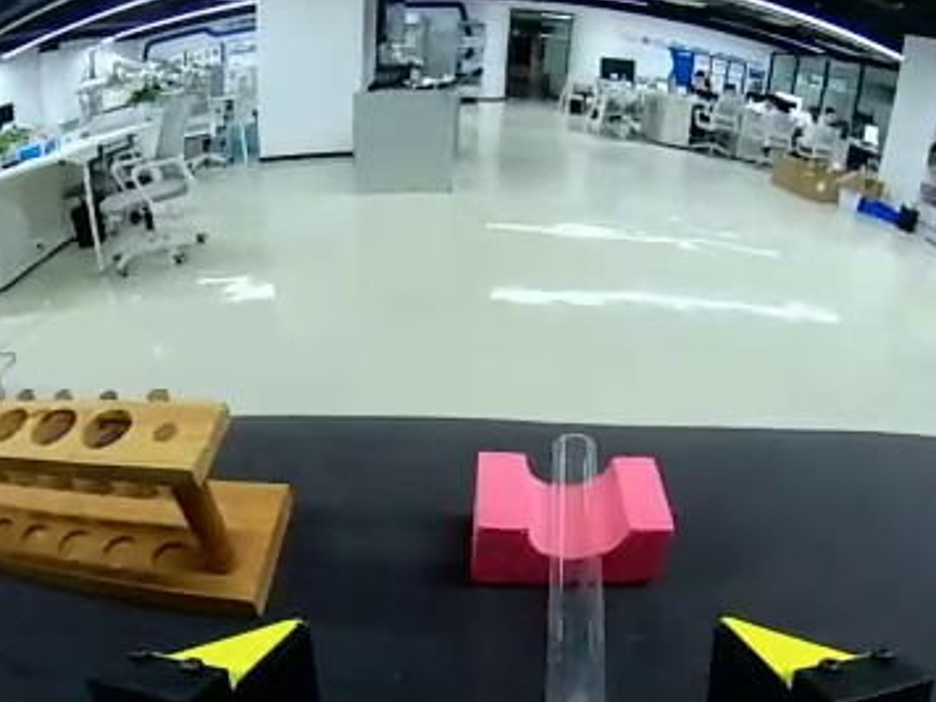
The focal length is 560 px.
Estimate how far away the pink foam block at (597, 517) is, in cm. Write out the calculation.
True span ≈ 7.9 cm
Edges: (474, 517), (671, 517)
Span in pixels = 671 - 474 = 197 px
Depth = focal length * true span / span in pixels = 560 * 7.9 / 197 = 22.5 cm
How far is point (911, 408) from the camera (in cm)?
196.6
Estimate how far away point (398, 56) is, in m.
4.35
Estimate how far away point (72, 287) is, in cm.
218.5
